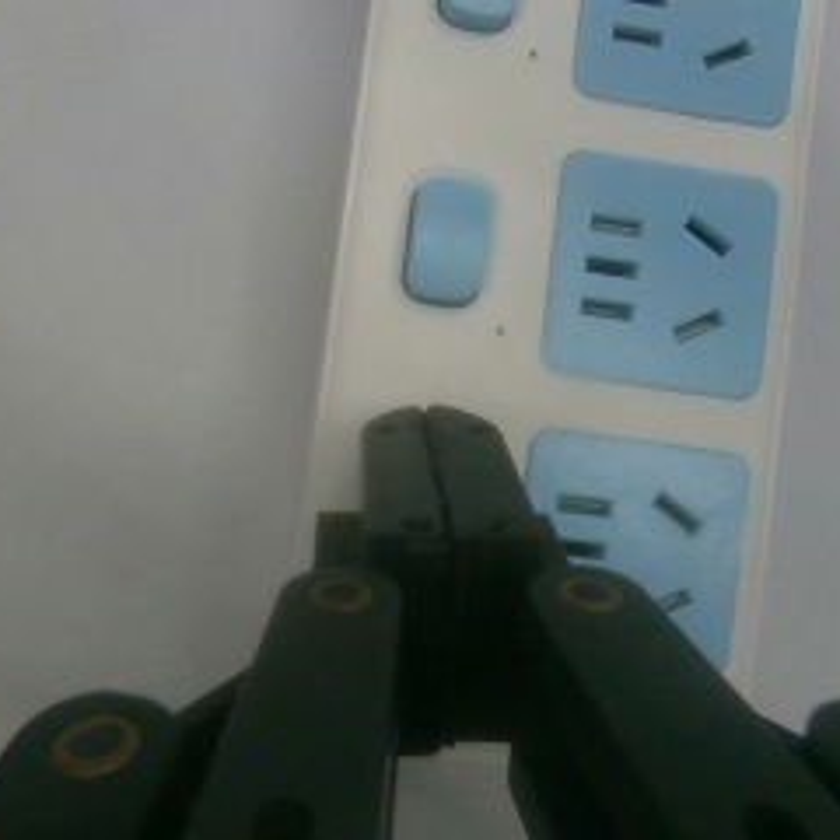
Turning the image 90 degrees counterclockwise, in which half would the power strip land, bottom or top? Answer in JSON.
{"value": "top"}
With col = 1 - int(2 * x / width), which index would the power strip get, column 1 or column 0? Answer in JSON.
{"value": "column 0"}
